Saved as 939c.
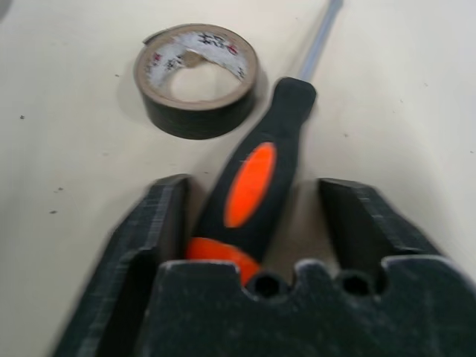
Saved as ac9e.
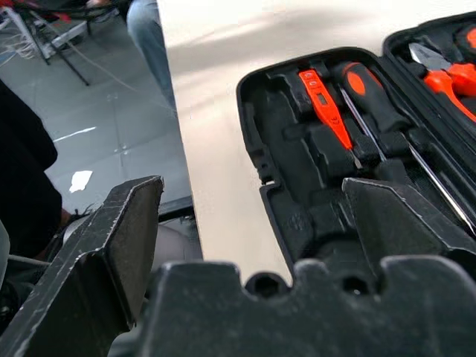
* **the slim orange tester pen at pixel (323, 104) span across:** 1.9 cm
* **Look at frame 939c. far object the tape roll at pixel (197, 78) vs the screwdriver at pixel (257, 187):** The tape roll
